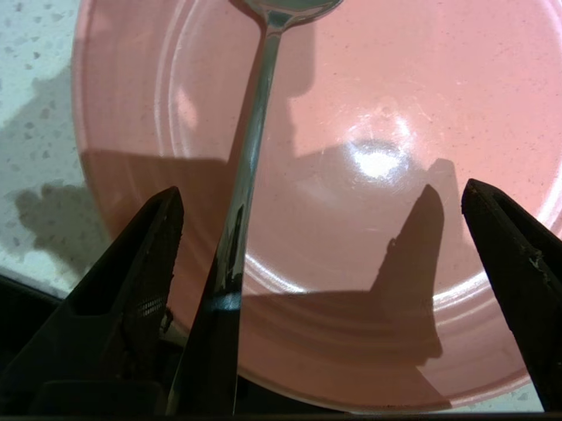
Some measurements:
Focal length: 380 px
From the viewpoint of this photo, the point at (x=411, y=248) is 134 millimetres away.
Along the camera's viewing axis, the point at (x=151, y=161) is 125 millimetres out.
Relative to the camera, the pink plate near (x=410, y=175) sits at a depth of 132 millimetres.
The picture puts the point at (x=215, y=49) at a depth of 128 millimetres.
